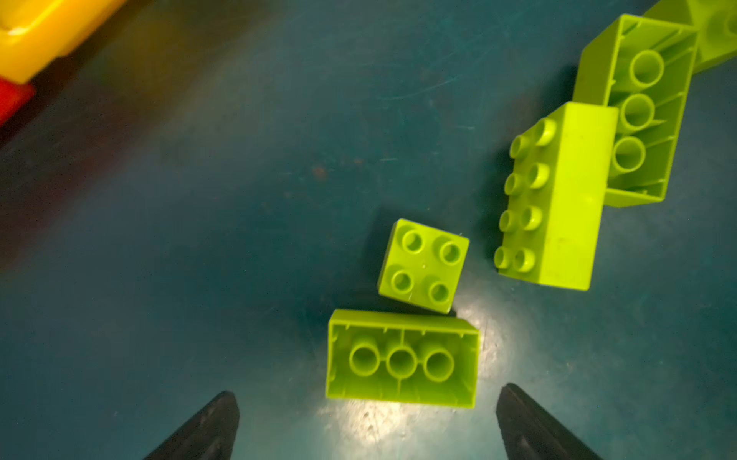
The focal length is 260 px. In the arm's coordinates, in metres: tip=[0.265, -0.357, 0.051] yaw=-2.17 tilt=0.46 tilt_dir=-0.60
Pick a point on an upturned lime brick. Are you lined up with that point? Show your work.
Upturned lime brick: at (402, 361)
Going straight down, the gripper lands at: (365, 364)
Error right in the image ≈ 0.016 m
Error up in the image ≈ -0.001 m
Image right, in the arm's axes = (cos(yaw), sin(yaw)) = (cos(-2.17), sin(-2.17)) = (-0.564, -0.826)
Image up, in the arm's axes = (-sin(yaw), cos(yaw)) = (0.826, -0.564)
Move = error right * image right + error up * image up = 0.016 * (-0.564, -0.826) + (-0.001) * (0.826, -0.564) = (-0.010, -0.013) m
Goal = tip + move = (0.265, -0.357) + (-0.010, -0.013) = (0.255, -0.370) m
Length of the move = sqrt((-0.010)^2 + (-0.013)^2) = 0.016 m
Lined up (within 0.02 m)? 0.016 < 0.02, so yes
